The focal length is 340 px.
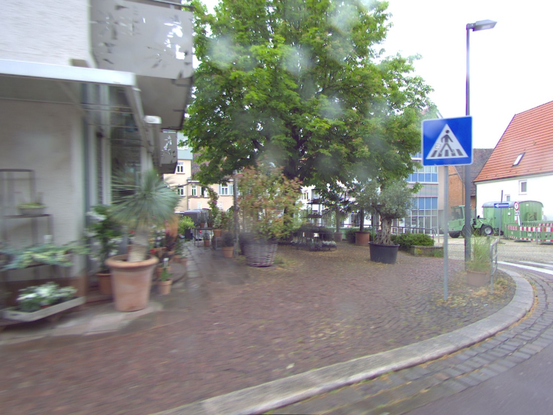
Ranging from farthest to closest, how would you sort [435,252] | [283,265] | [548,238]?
[548,238]
[435,252]
[283,265]

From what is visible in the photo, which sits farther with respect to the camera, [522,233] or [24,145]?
[522,233]

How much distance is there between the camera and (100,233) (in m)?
4.83

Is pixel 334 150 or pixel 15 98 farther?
pixel 334 150

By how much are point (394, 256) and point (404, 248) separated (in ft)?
11.8

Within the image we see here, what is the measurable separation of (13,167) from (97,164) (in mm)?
2382

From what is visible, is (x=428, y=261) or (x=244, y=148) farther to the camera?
(x=244, y=148)

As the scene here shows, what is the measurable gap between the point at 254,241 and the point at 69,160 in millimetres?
3967

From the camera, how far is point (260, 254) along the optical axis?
24.9ft

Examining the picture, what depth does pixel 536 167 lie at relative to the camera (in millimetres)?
28255

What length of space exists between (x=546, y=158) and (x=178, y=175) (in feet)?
132

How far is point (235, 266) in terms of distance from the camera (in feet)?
24.7

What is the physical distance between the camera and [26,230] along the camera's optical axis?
432 cm

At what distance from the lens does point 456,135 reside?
540 cm

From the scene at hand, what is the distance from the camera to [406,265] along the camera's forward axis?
8757 millimetres

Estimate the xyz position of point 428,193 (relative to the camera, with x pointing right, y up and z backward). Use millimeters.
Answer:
(18514, 1632, -41258)

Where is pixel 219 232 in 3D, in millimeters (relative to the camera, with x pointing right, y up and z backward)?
(-1846, -798, -11118)

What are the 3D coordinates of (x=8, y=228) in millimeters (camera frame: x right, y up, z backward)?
(-3293, -246, -4236)

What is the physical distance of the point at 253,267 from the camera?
7.49 meters

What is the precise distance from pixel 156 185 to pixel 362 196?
694 centimetres

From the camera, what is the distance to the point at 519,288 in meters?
6.52

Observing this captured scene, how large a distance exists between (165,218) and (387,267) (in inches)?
234

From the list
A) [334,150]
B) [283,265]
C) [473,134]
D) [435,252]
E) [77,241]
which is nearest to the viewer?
[77,241]
